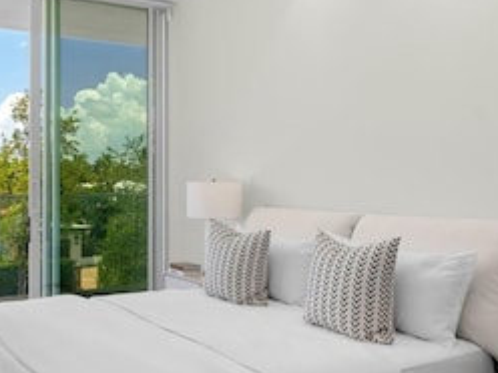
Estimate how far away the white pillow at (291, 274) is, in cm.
343.9
